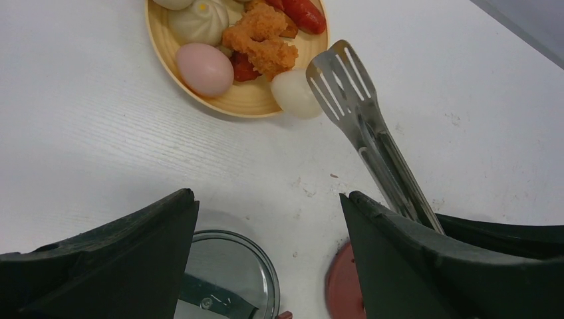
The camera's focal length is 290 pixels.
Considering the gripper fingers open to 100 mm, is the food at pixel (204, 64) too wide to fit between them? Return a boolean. False
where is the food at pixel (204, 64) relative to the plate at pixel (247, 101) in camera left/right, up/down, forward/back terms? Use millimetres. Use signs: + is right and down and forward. -35, -24, -49
